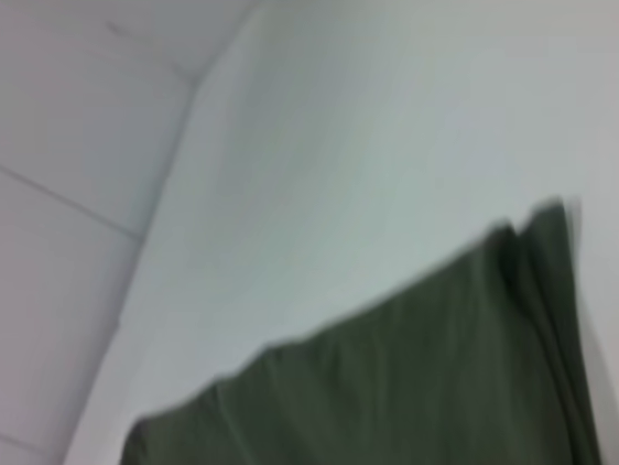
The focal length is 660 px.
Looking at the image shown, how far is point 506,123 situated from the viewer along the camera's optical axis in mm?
418

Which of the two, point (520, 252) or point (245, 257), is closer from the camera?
point (520, 252)

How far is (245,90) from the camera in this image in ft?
3.416

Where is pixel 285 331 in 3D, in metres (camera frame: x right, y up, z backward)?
(-0.020, -0.081, -0.550)

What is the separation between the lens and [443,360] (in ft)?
1.158

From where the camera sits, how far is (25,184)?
1121 millimetres

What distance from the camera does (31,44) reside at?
1.215 metres

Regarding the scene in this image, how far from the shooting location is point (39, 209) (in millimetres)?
1120

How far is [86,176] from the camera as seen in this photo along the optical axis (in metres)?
1.192

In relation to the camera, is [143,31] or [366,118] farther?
[143,31]

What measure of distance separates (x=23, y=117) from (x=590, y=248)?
1.070 m

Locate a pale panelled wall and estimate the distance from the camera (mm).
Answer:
[41, 131], 1170 mm

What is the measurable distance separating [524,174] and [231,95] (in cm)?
78.9

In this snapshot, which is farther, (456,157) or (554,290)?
(456,157)

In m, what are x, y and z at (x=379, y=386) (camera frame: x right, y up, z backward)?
(0.041, -0.091, -0.395)

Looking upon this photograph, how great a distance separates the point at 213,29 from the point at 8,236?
55.4cm

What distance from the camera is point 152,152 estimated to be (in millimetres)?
1293

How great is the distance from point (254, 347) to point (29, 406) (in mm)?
583
